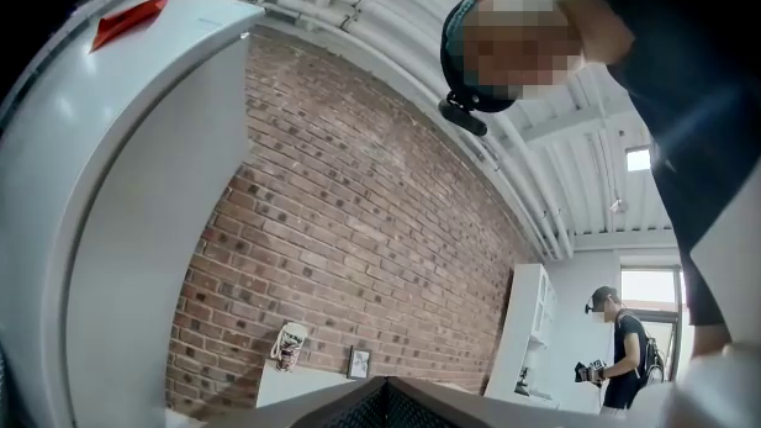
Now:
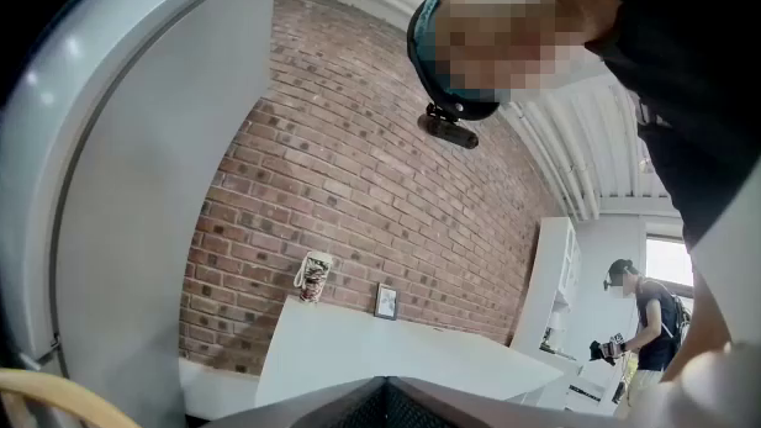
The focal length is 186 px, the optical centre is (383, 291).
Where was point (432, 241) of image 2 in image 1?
[404, 302]
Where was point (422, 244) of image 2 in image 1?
[394, 307]
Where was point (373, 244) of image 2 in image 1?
[346, 311]
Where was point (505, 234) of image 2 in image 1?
[477, 286]
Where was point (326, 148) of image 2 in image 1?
[303, 219]
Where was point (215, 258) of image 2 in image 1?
[197, 323]
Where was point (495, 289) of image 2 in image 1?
[468, 338]
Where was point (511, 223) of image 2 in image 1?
[484, 274]
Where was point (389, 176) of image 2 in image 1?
[363, 245]
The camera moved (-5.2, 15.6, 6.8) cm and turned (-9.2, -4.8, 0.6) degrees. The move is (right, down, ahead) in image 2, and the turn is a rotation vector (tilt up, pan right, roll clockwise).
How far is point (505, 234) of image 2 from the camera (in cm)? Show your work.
Same point in image 1: (477, 286)
Lens distortion: too large to triangulate
Estimated depth ≈ 117.7 cm
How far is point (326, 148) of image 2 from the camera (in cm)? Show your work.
Same point in image 1: (303, 219)
Lens distortion: too large to triangulate
Estimated depth ≈ 61.1 cm
